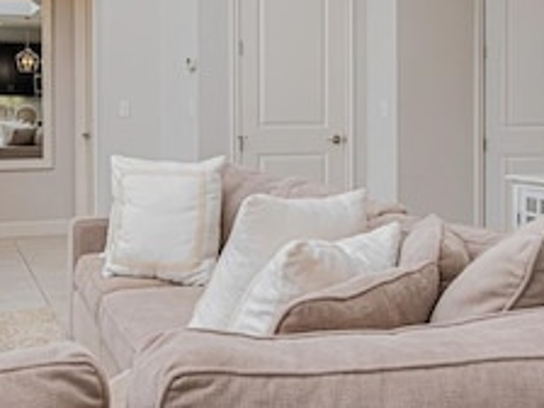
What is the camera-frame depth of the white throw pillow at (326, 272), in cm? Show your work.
Opposite edges: (231, 324), (402, 230)
True span parallel to the image plane: about 34.3 cm
Span in the image = sqrt((402 - 231)^2 + (324 - 230)^2) = 195 px
Focal length: about 730 px
Depth = focal length * true span / span in the image = 730 * 34.3 / 195 = 128.4 cm
